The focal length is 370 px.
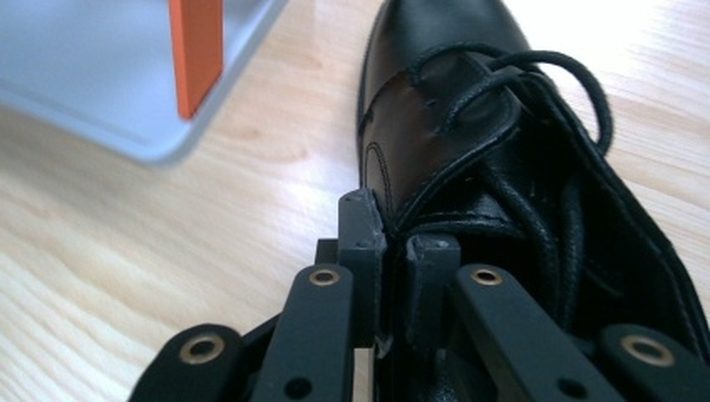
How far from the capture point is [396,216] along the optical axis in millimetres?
86

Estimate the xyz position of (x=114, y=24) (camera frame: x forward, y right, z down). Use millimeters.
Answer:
(240, -159, -117)

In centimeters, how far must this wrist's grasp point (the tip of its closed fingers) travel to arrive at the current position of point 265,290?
9.5

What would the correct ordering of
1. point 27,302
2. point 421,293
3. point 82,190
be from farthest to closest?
point 82,190 → point 27,302 → point 421,293

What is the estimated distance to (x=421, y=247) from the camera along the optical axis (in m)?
0.08

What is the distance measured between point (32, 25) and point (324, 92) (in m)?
0.21

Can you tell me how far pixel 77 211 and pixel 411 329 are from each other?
0.21 meters

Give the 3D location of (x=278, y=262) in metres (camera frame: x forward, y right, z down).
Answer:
(0.185, -0.038, 0.031)

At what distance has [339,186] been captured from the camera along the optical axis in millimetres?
197

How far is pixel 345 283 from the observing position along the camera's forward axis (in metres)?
0.07

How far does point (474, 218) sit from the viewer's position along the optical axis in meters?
0.09

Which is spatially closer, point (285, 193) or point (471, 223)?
point (471, 223)

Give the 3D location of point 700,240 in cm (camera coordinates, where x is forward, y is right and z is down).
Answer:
(17.0, 16.3, 1.9)

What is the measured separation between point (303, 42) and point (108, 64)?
0.408ft

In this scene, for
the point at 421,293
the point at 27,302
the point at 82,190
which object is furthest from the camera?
the point at 82,190

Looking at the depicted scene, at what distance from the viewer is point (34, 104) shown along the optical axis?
223 millimetres

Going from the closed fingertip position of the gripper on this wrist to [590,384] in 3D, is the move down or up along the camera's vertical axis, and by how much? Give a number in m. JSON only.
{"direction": "down", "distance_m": 0.017}

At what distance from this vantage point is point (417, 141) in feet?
0.32

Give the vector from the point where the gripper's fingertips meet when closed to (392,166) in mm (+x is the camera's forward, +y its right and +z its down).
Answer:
(-10, 2, -16)

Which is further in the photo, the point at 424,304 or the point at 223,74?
the point at 223,74

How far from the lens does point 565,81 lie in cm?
20.8

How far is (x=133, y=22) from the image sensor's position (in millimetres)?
238

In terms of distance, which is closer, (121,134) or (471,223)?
(471,223)

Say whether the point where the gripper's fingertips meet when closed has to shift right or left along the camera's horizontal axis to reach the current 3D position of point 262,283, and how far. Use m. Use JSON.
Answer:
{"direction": "left", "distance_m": 0.055}

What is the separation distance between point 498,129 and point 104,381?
0.673ft

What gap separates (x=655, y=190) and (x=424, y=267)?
17.1cm
